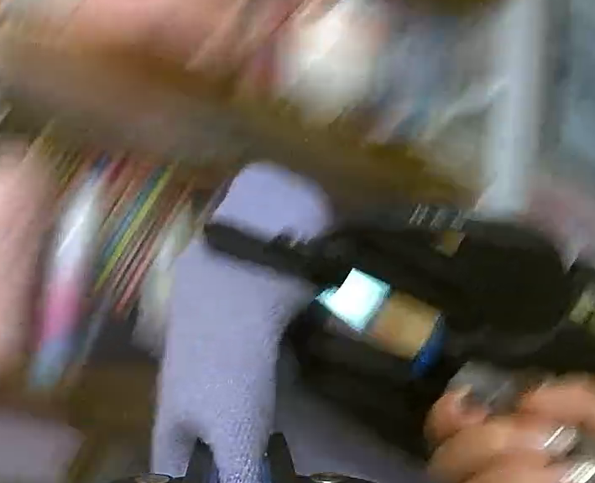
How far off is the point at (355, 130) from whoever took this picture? Approximately 620 millimeters
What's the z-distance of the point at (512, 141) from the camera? Approximately 776 millimeters
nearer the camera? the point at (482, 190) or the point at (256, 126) The point at (256, 126)
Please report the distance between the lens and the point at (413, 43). Approximately 725 millimeters
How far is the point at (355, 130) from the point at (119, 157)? Approximately 232 millimeters
